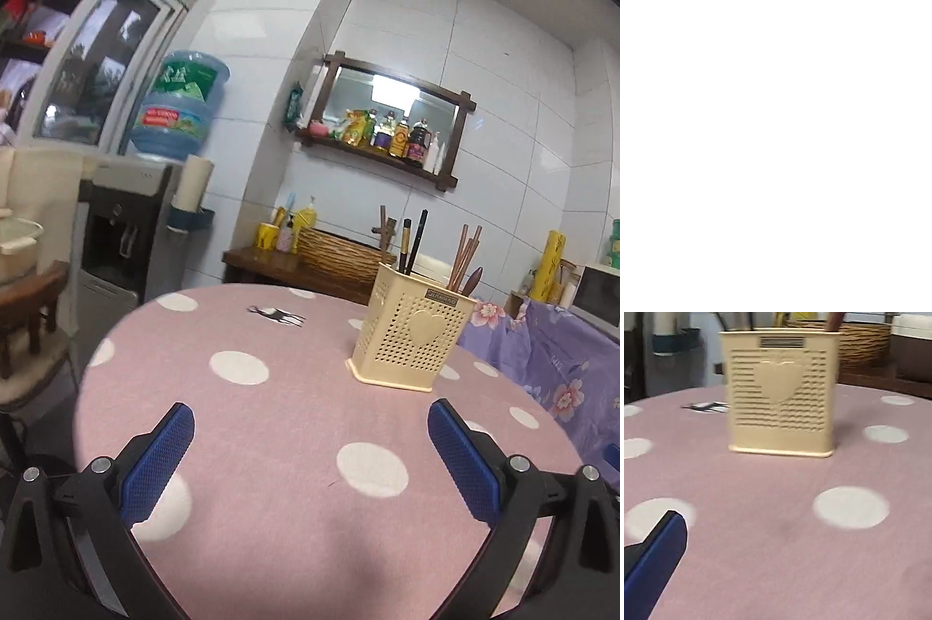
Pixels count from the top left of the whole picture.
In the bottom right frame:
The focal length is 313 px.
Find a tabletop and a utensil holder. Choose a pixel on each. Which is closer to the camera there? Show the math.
Tabletop: at (902, 583), depth ≈ 20.0 cm
Utensil holder: at (781, 393), depth ≈ 36.9 cm
Comparison: 20.0 < 36.9
Closer: tabletop
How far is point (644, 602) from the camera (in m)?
0.070
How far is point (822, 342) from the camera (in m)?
0.342
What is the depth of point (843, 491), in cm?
32.0
